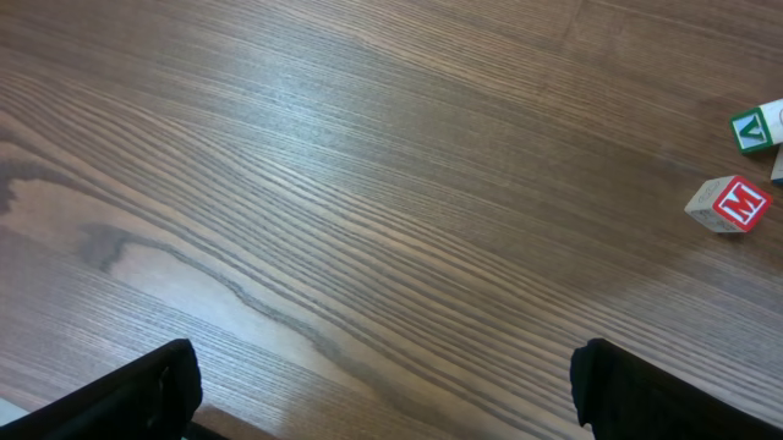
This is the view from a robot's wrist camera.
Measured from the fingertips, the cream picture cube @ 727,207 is 300 mm away.
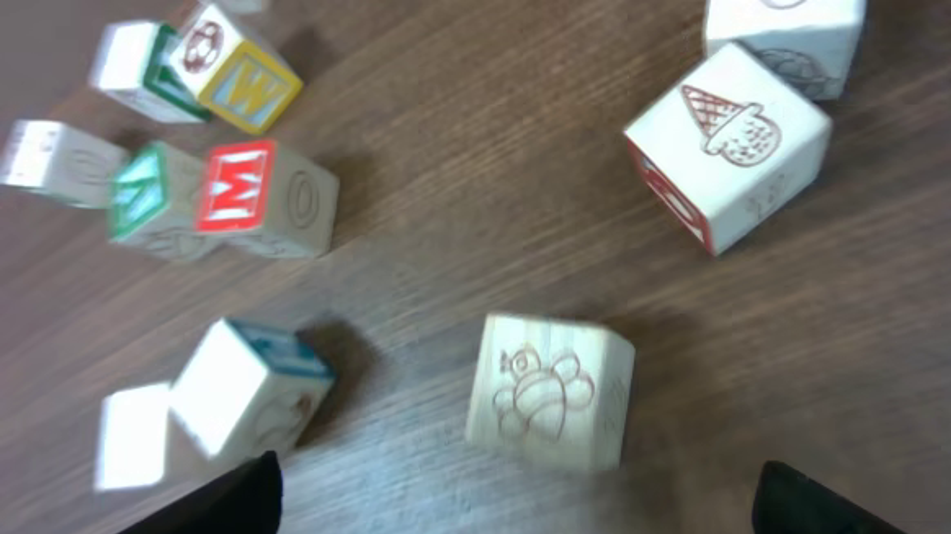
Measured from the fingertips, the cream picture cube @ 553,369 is 29 mm away.
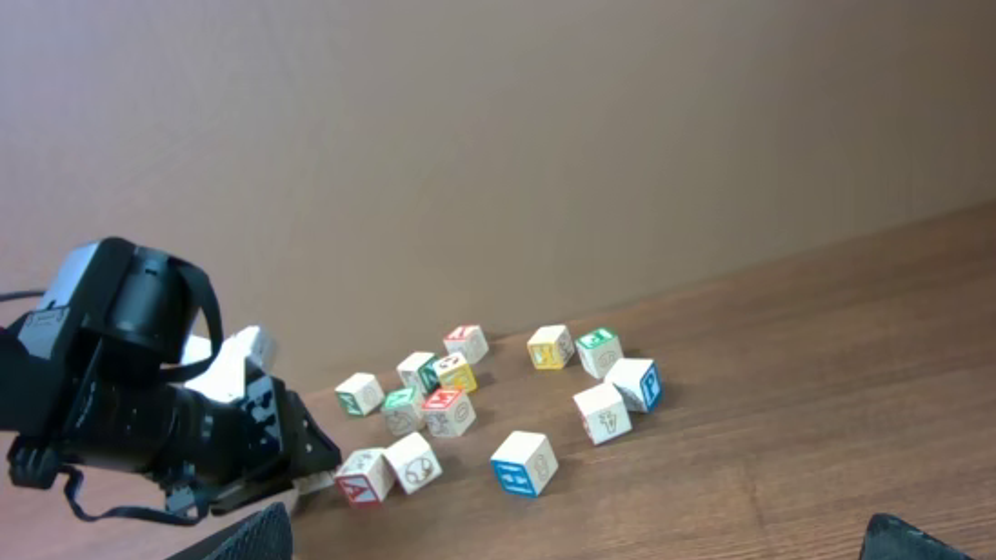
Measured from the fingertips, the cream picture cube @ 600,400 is 330 mm away.
